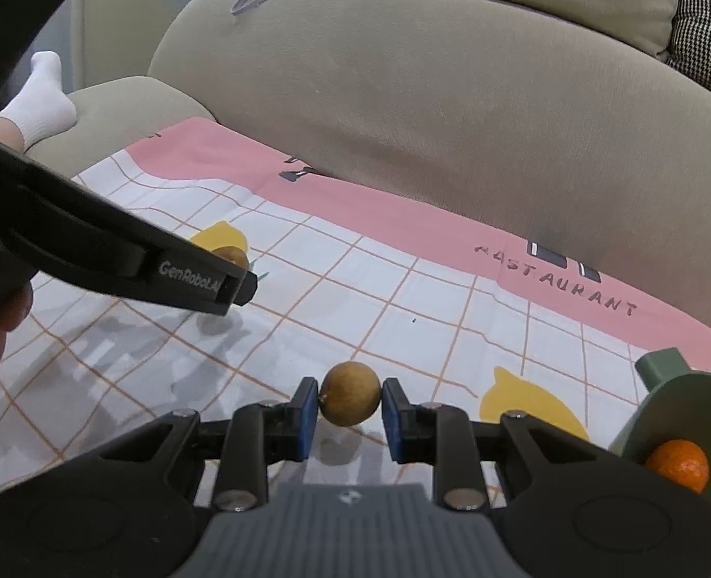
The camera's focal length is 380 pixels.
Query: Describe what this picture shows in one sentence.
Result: A black gripper is at work over a white and pink cloth with a grid pattern and lemon prints, with a second gripper arm at the left, a green container at the right and a beige sofa behind.
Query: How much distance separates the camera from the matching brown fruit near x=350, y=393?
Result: That's 13.1 centimeters.
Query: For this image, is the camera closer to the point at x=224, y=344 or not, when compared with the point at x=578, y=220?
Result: Yes
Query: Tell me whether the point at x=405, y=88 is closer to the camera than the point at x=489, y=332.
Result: No
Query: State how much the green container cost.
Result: Can't tell from the photo.
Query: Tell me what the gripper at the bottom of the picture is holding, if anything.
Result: It is holding a small, round brown fruit between its two fingertips.
